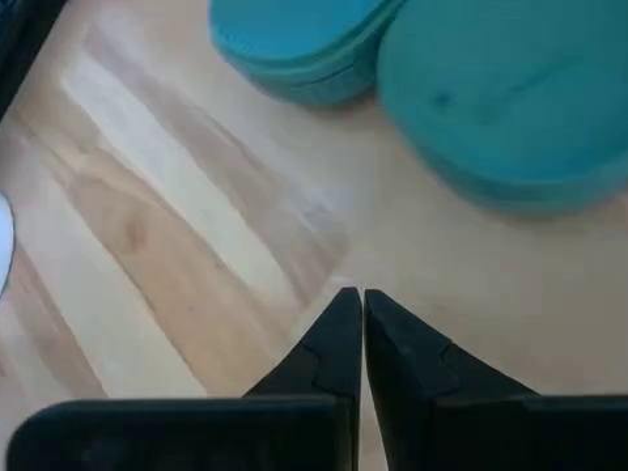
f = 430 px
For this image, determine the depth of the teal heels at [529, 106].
4.9 in.
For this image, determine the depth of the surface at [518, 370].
4.7 in.
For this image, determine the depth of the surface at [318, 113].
6.8 in.
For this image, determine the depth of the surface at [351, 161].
6.3 in.
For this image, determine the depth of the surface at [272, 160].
7.1 in.
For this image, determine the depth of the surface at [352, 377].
2.5 in.
